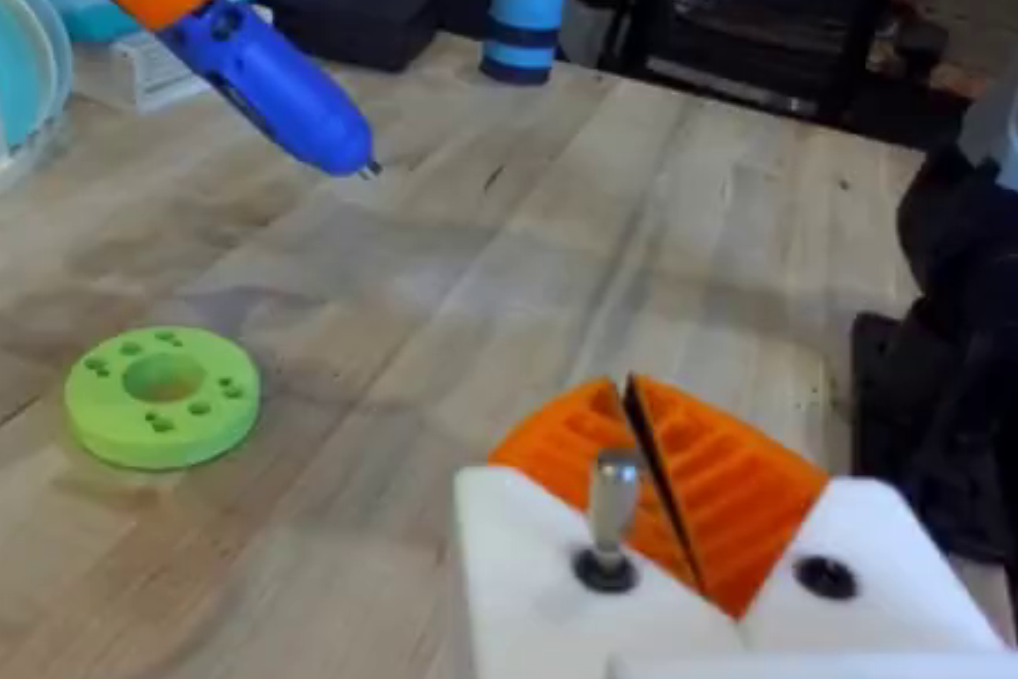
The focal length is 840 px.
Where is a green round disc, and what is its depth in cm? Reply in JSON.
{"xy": [162, 391], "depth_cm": 41.3}
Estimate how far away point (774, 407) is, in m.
0.474
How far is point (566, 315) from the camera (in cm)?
52.3
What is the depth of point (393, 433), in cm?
41.8
